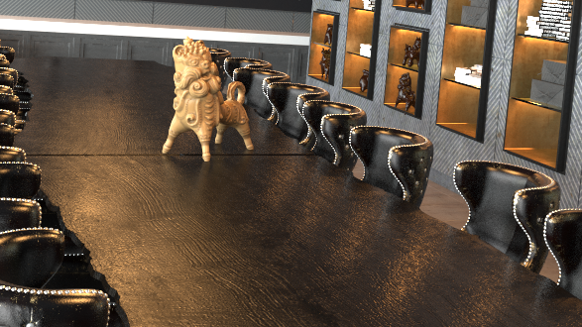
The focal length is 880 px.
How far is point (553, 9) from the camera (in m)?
6.563
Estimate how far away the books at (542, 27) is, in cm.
668.6
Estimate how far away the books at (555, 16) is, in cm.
655.0
